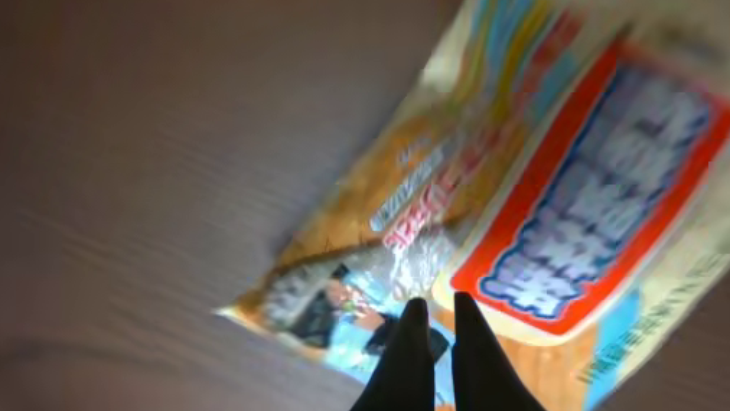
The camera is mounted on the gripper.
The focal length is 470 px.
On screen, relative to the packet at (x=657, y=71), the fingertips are lower.
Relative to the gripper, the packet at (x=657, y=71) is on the right.
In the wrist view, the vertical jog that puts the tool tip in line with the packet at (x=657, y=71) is 38 mm up.
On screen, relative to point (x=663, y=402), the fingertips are higher.
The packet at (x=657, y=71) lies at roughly 144 mm from the camera.
